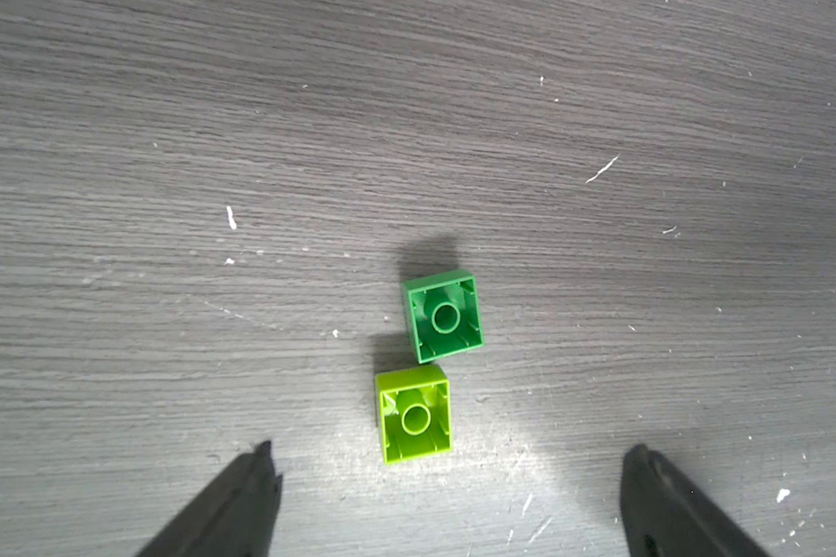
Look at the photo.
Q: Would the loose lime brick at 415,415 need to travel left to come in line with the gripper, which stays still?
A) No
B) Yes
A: A) No
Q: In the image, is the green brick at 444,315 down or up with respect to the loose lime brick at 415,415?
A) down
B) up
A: B) up
